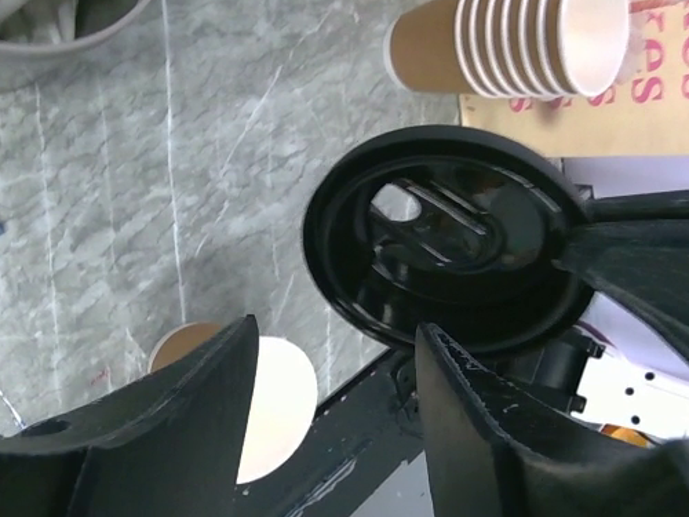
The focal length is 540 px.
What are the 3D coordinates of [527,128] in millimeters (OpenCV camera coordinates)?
(161, -115, 474)

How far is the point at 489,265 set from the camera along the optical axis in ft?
0.554

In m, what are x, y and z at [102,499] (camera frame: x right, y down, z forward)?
(-0.027, 0.027, 0.061)

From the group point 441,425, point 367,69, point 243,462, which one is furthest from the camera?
point 367,69

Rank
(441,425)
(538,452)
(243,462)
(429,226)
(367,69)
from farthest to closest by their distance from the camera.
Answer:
(367,69)
(243,462)
(429,226)
(441,425)
(538,452)

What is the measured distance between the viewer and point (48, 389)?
32.9 centimetres

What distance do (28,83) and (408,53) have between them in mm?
267

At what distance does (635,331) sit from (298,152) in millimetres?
302

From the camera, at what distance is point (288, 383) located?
1.073ft

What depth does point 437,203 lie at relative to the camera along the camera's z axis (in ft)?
0.528

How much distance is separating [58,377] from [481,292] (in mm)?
277

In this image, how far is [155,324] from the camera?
36.4 centimetres

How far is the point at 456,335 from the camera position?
0.181 m

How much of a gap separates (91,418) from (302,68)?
367 mm

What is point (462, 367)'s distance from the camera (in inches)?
4.14

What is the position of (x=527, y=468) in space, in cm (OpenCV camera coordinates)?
(1.8, 2.1, 5.2)

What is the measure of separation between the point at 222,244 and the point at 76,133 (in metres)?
0.117

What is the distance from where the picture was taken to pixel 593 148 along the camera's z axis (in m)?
0.436

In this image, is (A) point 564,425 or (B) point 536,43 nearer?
(A) point 564,425

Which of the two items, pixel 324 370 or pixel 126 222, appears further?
pixel 324 370

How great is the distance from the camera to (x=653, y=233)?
0.420ft

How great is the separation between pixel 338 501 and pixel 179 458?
0.447 metres
